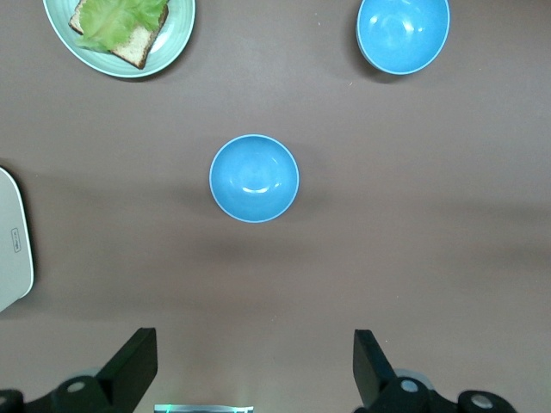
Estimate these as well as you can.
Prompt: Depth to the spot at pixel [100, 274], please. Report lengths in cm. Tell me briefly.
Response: The range from the camera to the spot at pixel [100, 274] is 57.7 cm.

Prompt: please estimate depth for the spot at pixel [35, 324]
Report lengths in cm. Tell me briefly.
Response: The camera sees the spot at pixel [35, 324] at a depth of 59.1 cm.

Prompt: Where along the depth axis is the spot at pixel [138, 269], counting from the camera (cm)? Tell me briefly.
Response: The z-distance from the camera to the spot at pixel [138, 269] is 58.1 cm.

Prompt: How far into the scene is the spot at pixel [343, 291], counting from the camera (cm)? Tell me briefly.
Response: From the lens, the spot at pixel [343, 291] is about 62.5 cm away.

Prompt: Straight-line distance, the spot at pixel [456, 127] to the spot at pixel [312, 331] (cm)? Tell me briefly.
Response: Going straight from the spot at pixel [456, 127] to the spot at pixel [312, 331] covers 45.0 cm.

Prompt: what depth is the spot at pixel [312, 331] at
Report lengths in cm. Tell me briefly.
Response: The distance between the lens and the spot at pixel [312, 331] is 64.2 cm.

